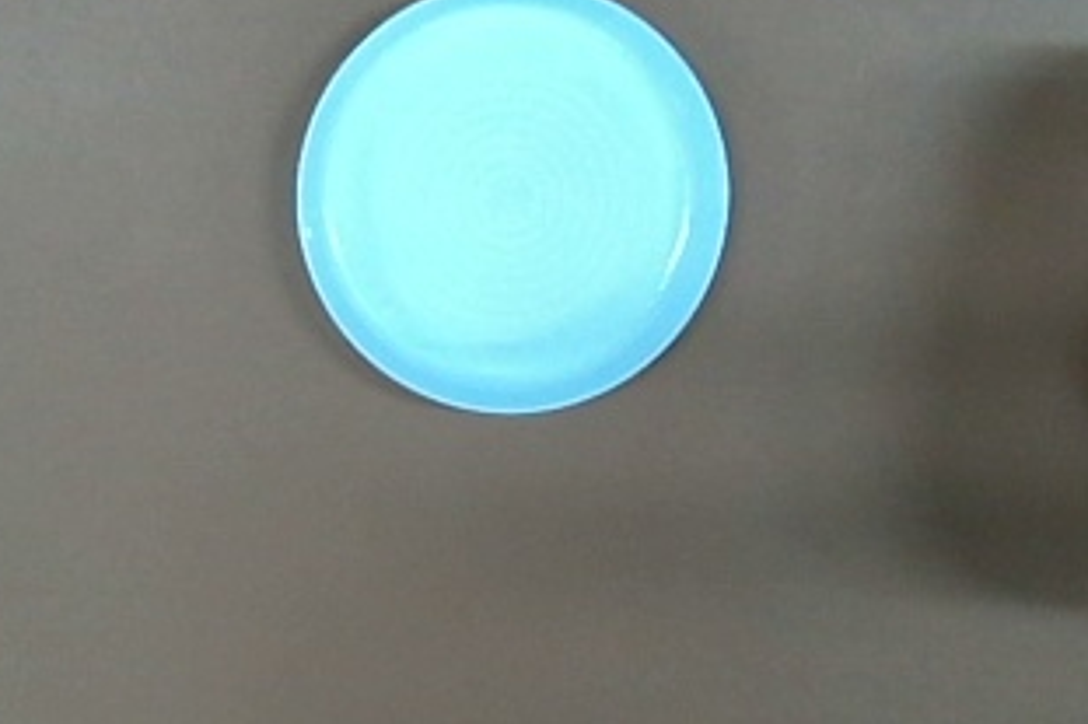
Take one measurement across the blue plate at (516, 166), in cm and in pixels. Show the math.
Real size ≈ 18.5 cm
Edge pixels: (299, 195), (725, 195)
Size in pixels = 725 - 299 = 426 px
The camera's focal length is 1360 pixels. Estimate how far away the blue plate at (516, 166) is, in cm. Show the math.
Depth = focal length × real size / size in pixels = 1360 × 18.5 / 426 = 59.1 cm
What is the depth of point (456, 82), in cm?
58.7
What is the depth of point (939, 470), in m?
0.624
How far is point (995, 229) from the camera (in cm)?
61.1
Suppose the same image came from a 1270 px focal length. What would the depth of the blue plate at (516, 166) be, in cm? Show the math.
Depth = focal length × real size / size in pixels = 1270 × 18.5 / 426 = 55.2 cm
